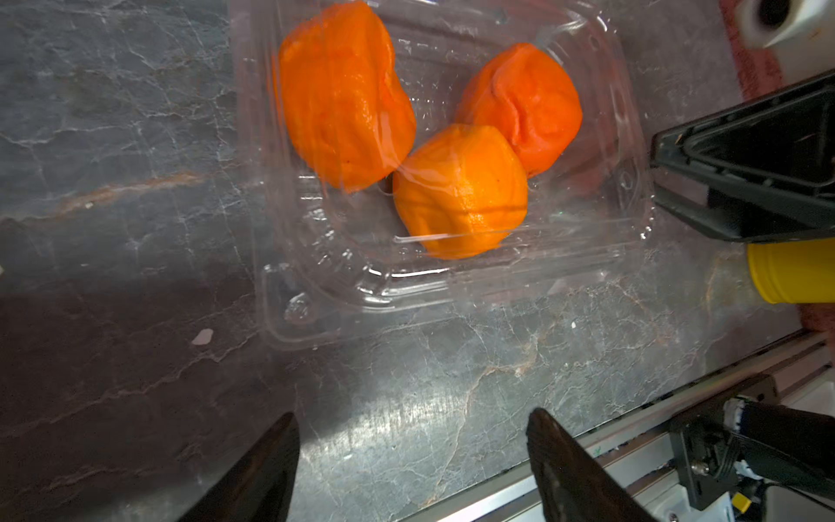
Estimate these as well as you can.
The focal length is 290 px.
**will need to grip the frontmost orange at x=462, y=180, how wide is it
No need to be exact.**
3 in

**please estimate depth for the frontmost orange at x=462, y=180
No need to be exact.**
6 in

